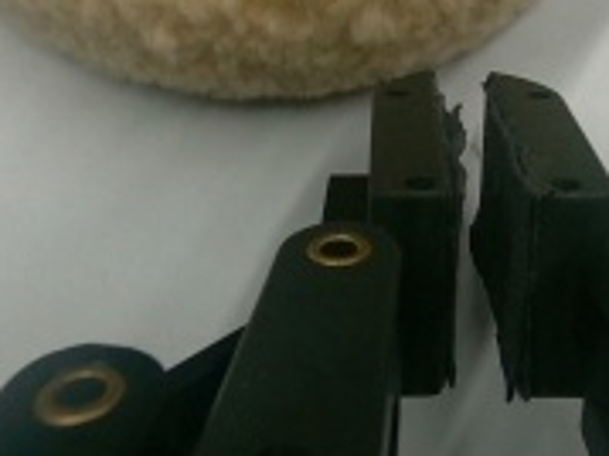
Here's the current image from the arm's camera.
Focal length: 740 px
- In terms of depth, which comes first from the camera: the point at x=284, y=287 or the point at x=461, y=413?
- The point at x=284, y=287.
- Of the point at x=508, y=120 and the point at x=52, y=277, which sits deeper in the scene?
- The point at x=52, y=277.
- Tell me the distance from the viewpoint to the point at x=134, y=168. (in cm)
- 11.9 centimetres.
- Of the point at x=284, y=324 and the point at x=45, y=335, which lies nearer to the camera?
- The point at x=284, y=324.
